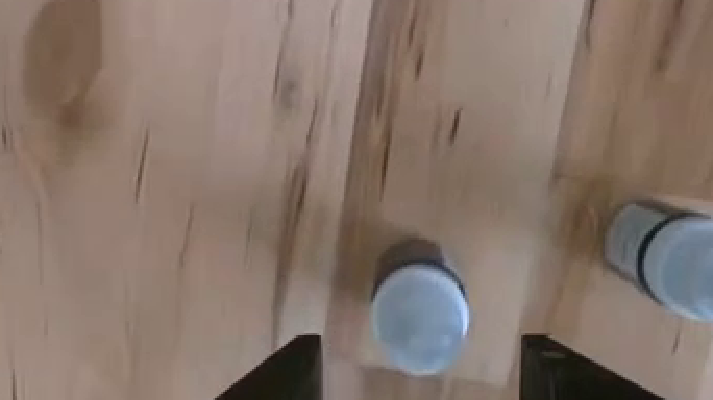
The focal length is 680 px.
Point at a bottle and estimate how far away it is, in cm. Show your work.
Pixel: (674, 251)
Edge pixels: (678, 314), (710, 217)
Span in pixels = √((710 - 678)² + (314 - 217)²) = 102 px
Physical span ≈ 1.8 cm
Distance from the camera = focal length · physical span / span in pixels = 680 · 1.8 / 102 = 12.0 cm
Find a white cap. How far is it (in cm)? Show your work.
Pixel: (420, 303)
Edge pixels: (420, 265), (420, 373)
Span in pixels = 373 - 265 = 108 px
Physical span ≈ 2.0 cm
Distance from the camera = focal length · physical span / span in pixels = 680 · 2.0 / 108 = 12.6 cm
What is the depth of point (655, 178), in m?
0.146
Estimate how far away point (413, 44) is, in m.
0.143
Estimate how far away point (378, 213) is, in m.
0.150
